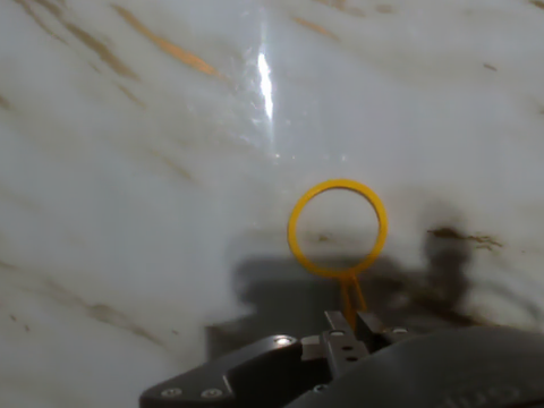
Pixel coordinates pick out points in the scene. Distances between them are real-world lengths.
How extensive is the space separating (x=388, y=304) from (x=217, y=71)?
0.173 m

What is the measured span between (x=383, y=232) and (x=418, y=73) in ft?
0.316

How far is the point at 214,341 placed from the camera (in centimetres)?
31.0

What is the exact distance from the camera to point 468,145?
12.13 inches

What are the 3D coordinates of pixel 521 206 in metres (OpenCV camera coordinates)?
(0.150, 0.002, 0.312)

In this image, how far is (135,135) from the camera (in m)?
0.301

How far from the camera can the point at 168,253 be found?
0.305 meters

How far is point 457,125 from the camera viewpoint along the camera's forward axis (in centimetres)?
30.7

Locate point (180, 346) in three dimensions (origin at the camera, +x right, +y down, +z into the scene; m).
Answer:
(-0.055, 0.086, 0.310)

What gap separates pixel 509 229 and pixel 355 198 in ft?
0.311

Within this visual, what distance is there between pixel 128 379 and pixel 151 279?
0.063m

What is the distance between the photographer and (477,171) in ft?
1.015

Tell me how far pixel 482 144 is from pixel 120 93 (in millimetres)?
216

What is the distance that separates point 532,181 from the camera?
311 mm

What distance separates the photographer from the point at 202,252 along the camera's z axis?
1.004 feet

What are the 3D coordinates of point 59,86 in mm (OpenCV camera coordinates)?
(-124, -68, 297)

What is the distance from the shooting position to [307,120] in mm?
304

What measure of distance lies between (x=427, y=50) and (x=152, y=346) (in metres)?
0.241
